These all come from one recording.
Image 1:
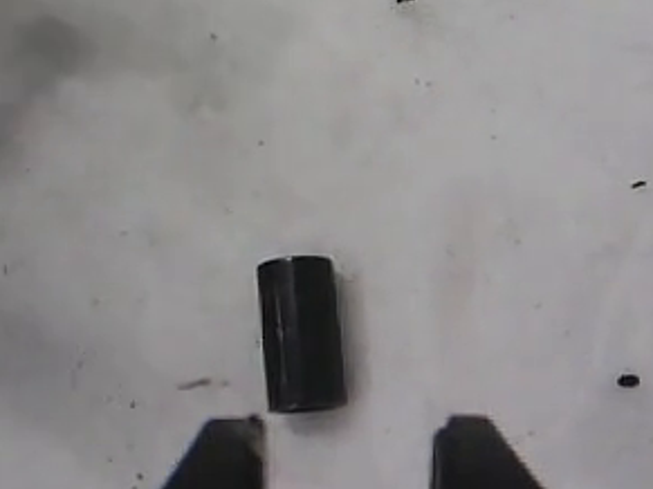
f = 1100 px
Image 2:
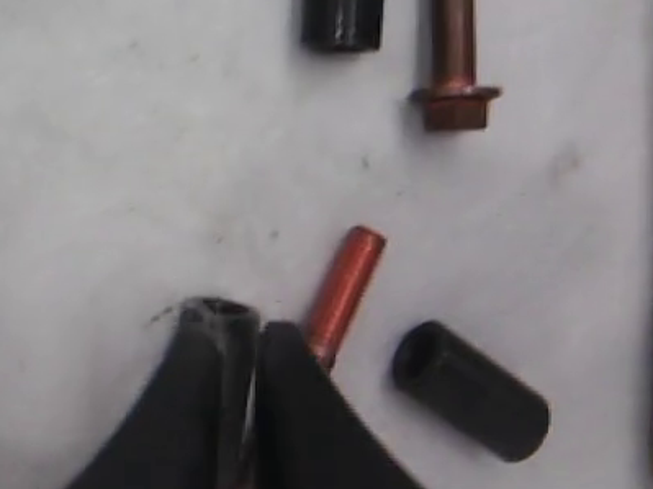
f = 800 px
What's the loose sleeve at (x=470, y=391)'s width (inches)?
That'd be about 0.7 in.
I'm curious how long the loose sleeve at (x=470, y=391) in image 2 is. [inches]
Looks like 1.6 in.
